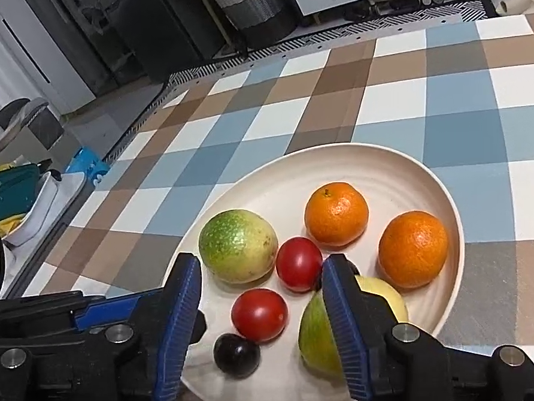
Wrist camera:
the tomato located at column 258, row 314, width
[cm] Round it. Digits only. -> 3
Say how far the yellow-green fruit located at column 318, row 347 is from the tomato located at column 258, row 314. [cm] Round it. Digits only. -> 5
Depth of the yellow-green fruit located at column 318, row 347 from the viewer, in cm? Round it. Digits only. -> 15
